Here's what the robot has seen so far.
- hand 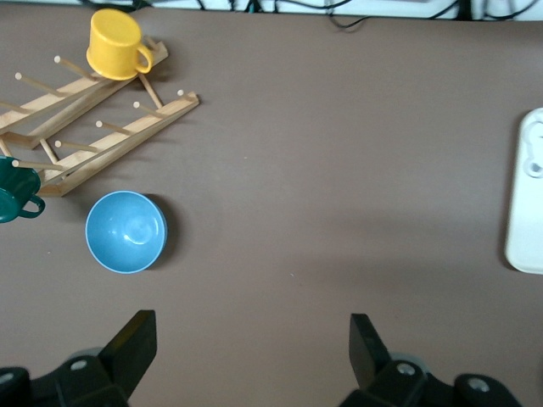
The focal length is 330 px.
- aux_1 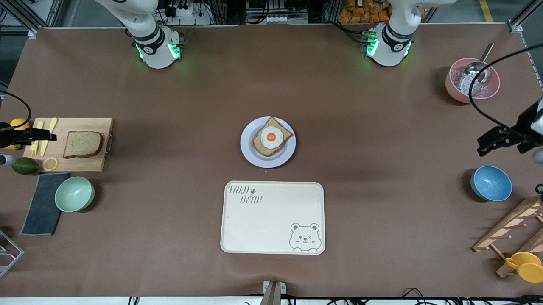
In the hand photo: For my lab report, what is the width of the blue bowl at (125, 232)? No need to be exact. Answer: About 5 in
